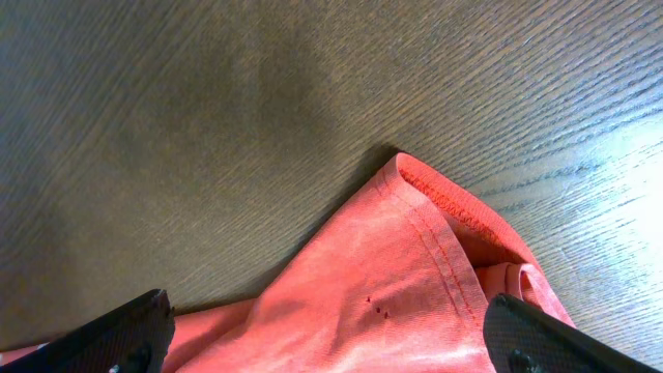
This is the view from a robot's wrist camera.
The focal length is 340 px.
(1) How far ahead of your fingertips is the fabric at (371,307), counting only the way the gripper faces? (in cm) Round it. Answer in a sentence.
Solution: It's 7 cm.
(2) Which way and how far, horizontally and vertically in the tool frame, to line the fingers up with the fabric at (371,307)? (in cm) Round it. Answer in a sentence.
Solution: The gripper should go 2 cm right and 7 cm down.
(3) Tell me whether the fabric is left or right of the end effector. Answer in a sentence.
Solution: I'm going with right.
